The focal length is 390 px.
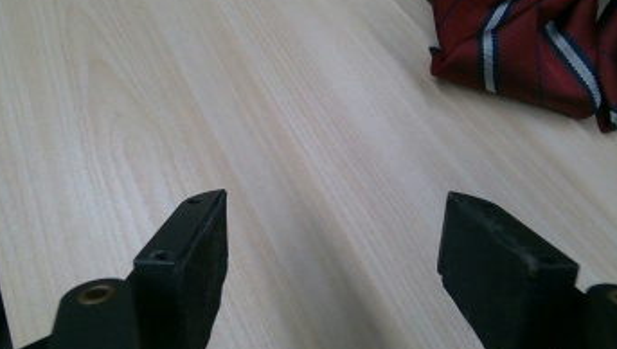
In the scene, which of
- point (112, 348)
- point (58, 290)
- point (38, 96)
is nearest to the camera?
point (112, 348)

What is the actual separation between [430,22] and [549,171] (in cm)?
8.8

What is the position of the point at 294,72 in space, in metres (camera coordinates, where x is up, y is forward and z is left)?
(0.048, 0.186, 0.007)

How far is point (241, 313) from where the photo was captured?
147 millimetres

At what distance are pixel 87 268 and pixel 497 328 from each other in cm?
15.0

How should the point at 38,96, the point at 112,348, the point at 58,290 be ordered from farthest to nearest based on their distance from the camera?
the point at 38,96 → the point at 58,290 → the point at 112,348

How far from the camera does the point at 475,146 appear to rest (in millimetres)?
169

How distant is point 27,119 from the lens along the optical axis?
184 millimetres

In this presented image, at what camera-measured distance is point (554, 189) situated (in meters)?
0.16

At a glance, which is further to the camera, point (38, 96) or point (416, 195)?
point (38, 96)

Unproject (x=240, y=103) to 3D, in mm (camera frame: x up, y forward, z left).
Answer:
(33, 181, 32)

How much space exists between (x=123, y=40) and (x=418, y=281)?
18.2cm

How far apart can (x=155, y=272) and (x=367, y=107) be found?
0.437 ft

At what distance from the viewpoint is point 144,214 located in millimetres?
163

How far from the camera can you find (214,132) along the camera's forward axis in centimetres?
17.6

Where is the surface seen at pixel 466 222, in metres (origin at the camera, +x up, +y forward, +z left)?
(-0.011, 0.089, -0.036)

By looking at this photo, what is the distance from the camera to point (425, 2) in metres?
0.20

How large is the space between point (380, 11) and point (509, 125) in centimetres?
8.3

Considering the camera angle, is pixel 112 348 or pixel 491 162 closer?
pixel 112 348

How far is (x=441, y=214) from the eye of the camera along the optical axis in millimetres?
158

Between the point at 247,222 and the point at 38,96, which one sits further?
the point at 38,96

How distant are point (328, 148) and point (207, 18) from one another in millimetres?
96

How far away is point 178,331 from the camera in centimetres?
6.7
